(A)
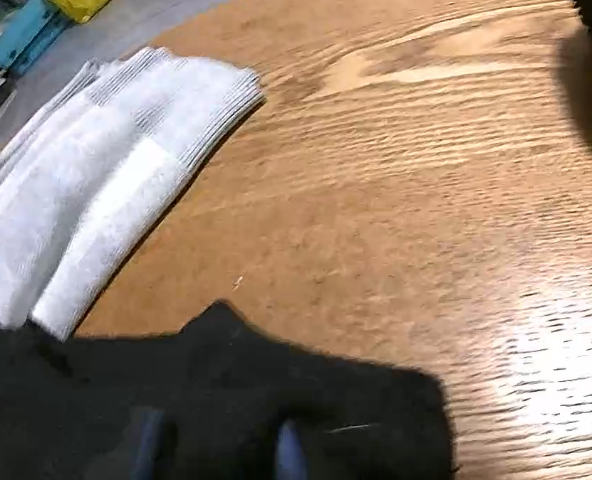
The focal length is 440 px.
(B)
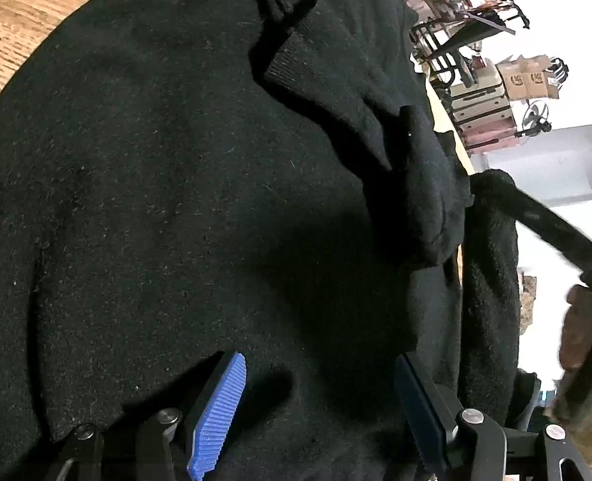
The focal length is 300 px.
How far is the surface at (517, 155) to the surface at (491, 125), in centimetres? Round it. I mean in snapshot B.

161 centimetres

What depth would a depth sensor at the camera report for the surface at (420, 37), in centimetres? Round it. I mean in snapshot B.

169 centimetres

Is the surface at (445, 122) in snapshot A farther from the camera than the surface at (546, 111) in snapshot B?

Nope

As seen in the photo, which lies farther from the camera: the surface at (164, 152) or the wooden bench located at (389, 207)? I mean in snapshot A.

The surface at (164, 152)

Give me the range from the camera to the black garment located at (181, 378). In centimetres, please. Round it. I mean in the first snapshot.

19 centimetres

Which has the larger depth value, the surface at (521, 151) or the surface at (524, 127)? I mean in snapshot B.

The surface at (521, 151)

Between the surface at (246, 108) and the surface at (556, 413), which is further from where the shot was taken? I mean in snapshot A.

The surface at (246, 108)

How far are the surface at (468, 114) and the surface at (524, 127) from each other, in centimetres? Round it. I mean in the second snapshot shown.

59 centimetres

